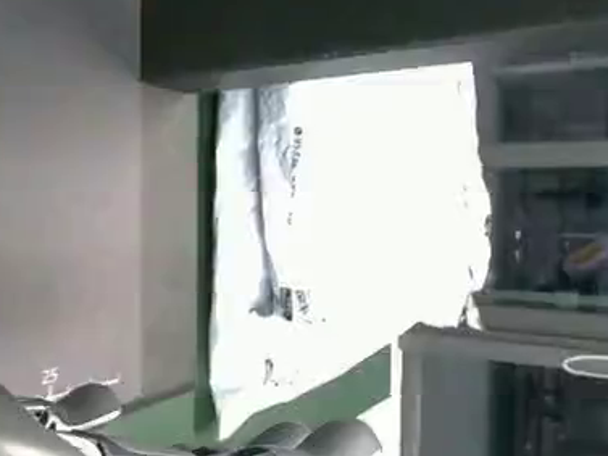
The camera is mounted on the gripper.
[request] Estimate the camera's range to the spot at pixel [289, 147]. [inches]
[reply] Approximately 14.1 in.
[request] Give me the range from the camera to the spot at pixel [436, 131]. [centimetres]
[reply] Approximately 47.2 cm.
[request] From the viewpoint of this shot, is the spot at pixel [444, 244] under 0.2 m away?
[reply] No.
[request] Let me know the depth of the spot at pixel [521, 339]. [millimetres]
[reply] Approximately 2191 mm.
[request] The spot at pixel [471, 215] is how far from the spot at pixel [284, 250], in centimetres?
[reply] Approximately 19.1 cm.
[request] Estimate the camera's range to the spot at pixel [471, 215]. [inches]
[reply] Approximately 20.5 in.
